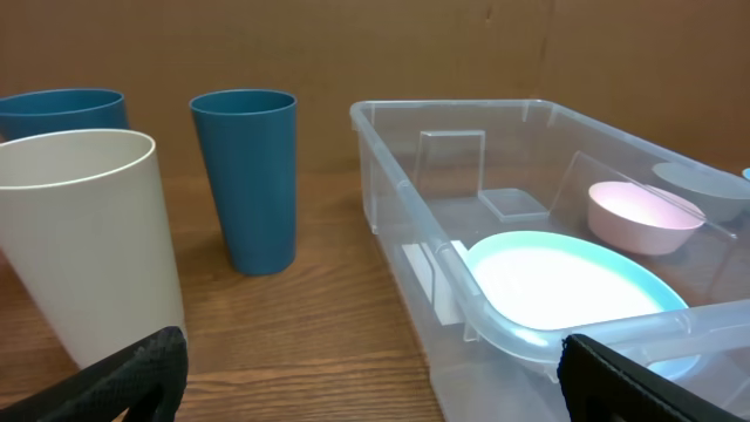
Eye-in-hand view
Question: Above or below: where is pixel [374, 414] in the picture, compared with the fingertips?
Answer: below

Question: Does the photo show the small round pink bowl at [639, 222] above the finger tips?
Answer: yes

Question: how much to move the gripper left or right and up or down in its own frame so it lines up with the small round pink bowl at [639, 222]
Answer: 254 mm to the right; 97 mm down

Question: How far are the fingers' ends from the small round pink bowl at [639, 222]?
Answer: roughly 371 mm

